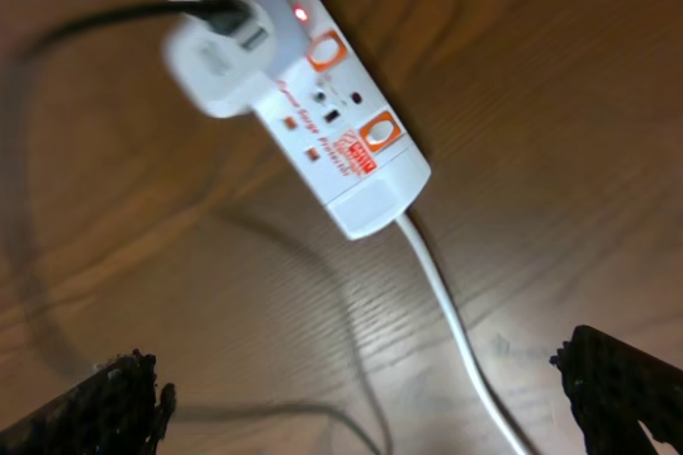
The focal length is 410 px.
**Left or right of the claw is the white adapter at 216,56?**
left

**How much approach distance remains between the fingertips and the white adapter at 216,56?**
14.7 cm

